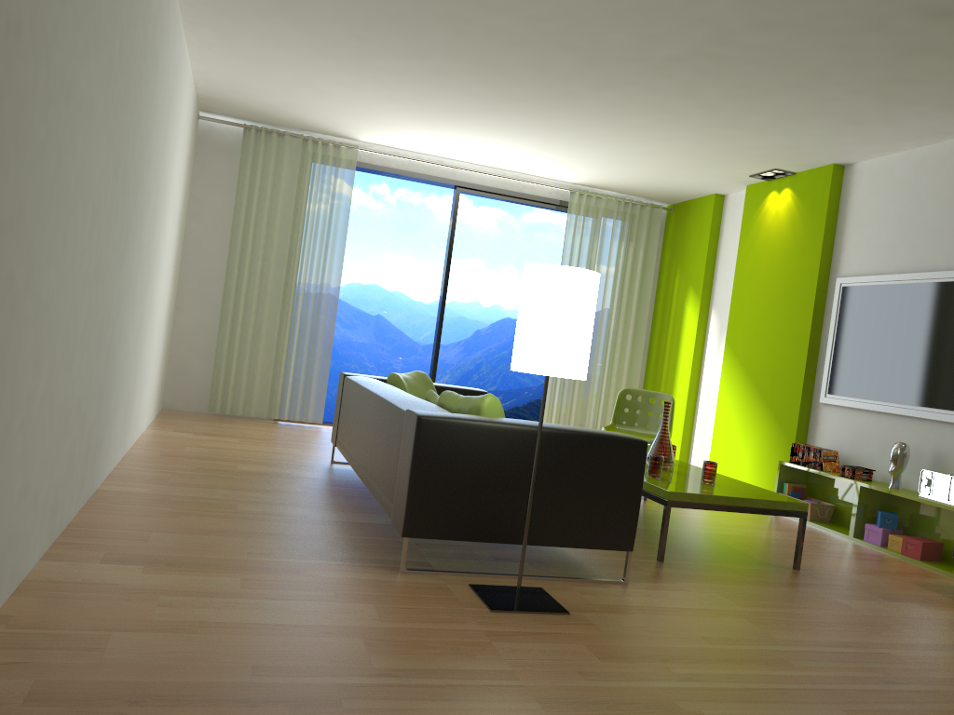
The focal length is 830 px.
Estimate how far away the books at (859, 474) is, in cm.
549.7
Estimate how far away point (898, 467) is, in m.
5.144
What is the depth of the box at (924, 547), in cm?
490.2
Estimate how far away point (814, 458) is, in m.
5.814
